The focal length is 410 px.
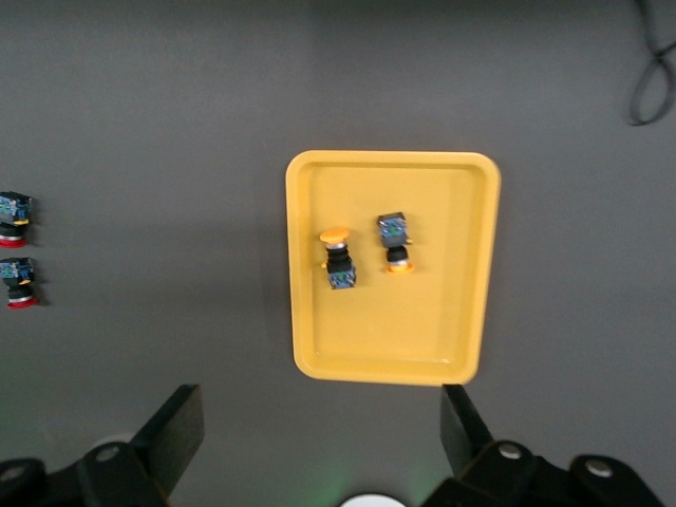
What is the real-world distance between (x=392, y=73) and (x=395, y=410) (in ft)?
1.635

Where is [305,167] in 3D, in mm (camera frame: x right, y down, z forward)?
(-45, -112, 524)

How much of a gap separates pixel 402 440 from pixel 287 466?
0.211 metres

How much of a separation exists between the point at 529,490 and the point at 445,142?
478mm

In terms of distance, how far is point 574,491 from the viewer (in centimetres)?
9.5

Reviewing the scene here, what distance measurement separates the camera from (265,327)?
63.3 cm

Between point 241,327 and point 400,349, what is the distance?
24.8 cm

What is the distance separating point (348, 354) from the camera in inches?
24.83

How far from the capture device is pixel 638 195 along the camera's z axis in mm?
516

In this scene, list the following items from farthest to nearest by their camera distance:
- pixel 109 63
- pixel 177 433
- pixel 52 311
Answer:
pixel 52 311 > pixel 109 63 > pixel 177 433

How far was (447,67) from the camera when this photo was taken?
0.492 meters

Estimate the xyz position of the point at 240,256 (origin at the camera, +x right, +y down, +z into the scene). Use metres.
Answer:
(-0.147, 0.002, 0.599)

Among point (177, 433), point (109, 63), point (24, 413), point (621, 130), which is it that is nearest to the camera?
point (177, 433)

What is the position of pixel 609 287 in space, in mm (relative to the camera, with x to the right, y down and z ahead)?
(369, 45, 556)

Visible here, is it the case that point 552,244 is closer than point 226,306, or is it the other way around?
point 552,244

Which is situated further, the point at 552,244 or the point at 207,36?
the point at 552,244

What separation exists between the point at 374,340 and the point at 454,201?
9.35 inches

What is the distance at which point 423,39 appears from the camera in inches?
19.14

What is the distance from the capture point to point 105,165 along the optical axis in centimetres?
57.7

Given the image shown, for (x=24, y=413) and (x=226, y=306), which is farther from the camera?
(x=24, y=413)

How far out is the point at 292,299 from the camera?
0.587m

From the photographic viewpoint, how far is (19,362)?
705 mm

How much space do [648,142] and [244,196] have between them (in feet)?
1.701
